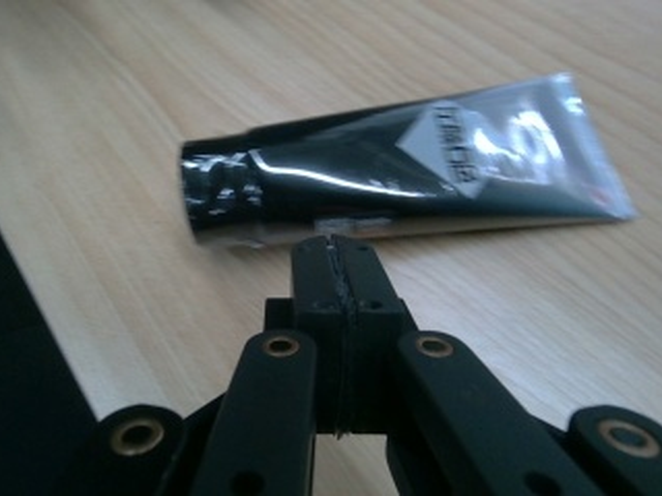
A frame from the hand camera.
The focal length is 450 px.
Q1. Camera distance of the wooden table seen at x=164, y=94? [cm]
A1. around 20.6 cm

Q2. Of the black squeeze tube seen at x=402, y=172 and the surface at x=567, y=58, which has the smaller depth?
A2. the black squeeze tube seen at x=402, y=172

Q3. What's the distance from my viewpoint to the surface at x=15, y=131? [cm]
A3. around 20.9 cm

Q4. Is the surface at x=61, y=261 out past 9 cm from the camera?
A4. yes

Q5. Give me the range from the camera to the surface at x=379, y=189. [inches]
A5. around 5.7 in

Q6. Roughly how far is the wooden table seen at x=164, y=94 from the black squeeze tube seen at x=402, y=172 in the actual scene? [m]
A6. around 0.127 m

